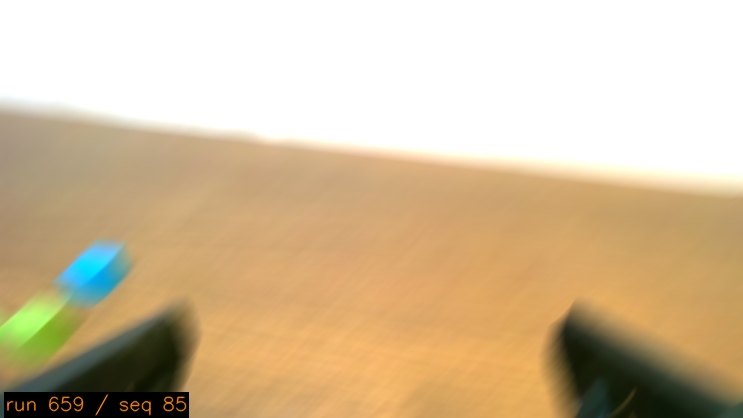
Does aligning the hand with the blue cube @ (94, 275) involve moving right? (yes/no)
No.
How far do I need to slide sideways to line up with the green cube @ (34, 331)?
My estimate is 0.228 metres to the left.
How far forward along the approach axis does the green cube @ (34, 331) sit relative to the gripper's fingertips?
Still 0.108 metres.
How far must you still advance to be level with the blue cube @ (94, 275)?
Roughly 0.168 metres.
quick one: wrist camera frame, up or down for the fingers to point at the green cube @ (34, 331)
Nudge it down.
